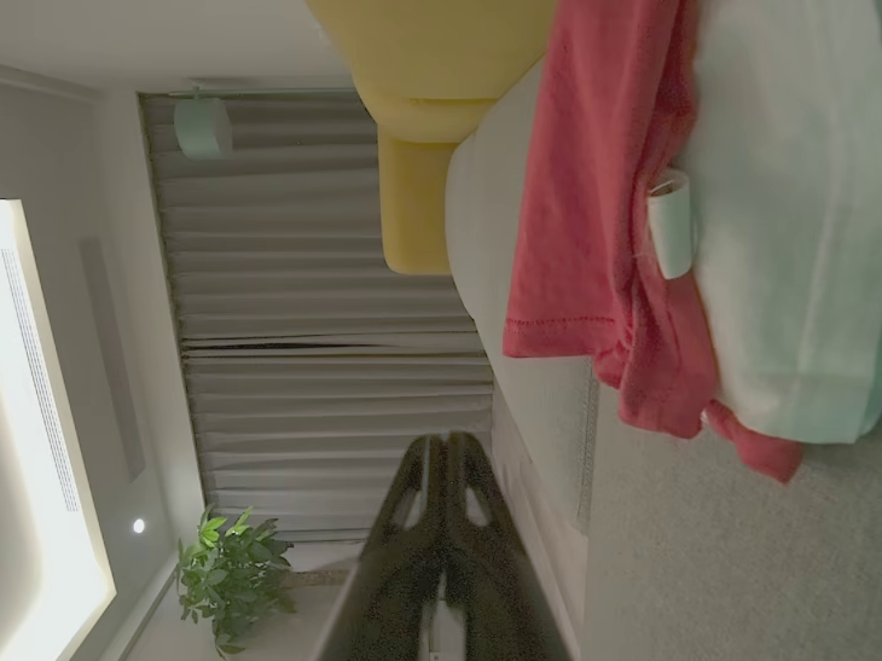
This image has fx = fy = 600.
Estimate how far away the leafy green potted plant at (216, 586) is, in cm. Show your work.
True size ≈ 70.7 cm
Endpoints: (182, 612), (280, 539)
Apparent size = √((280 - 182)² + (612 - 539)²) = 122 px
Depth = focal length · true size / apparent size = 600 · 70.7 / 122 = 347.7 cm
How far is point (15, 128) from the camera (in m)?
2.62
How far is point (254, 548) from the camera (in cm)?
358.3
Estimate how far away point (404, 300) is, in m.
3.72
